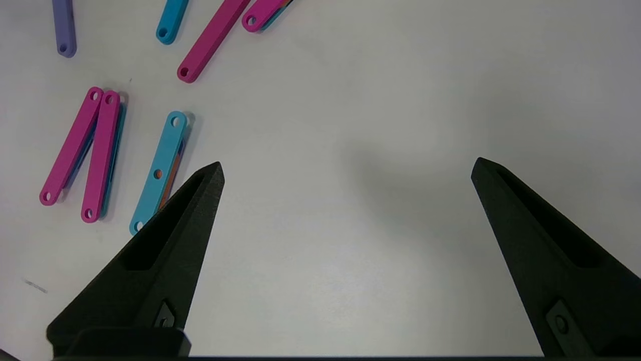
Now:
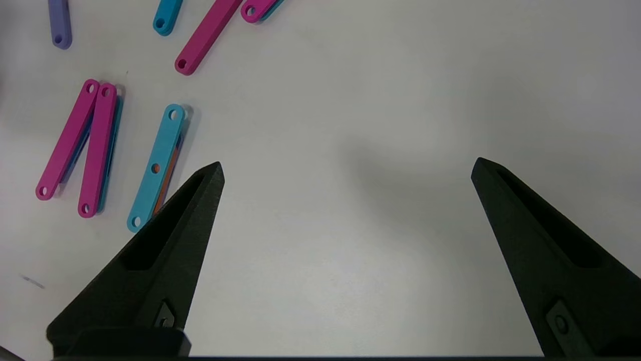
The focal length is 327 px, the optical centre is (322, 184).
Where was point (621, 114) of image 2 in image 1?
[611, 120]
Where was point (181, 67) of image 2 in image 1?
[183, 75]
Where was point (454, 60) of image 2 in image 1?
[449, 69]
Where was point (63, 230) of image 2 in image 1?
[66, 235]
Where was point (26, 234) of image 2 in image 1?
[30, 239]
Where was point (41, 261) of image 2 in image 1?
[44, 266]
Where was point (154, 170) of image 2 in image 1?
[156, 176]
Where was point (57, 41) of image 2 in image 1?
[62, 50]
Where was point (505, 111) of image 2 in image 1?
[498, 117]
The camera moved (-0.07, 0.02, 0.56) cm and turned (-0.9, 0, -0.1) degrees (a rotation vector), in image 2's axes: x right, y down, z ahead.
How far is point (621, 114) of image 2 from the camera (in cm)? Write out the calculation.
In image 1: (611, 120)
Lens distortion: small
With the camera's turn undone = (611, 120) rotated by (0.9, 0, 0.1) degrees = (612, 115)
Disparity in x = 612 − 621 = -9 px, too small to triangulate
Depth ≈ 21.4 cm
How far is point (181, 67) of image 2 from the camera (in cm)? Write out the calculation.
In image 1: (183, 75)
Lens distortion: small
With the camera's turn undone = (183, 75) rotated by (0.9, 0, 0.1) degrees = (182, 69)
Disparity in y = 69 − 67 = 2 px, too small to triangulate
Depth ≈ 29.7 cm
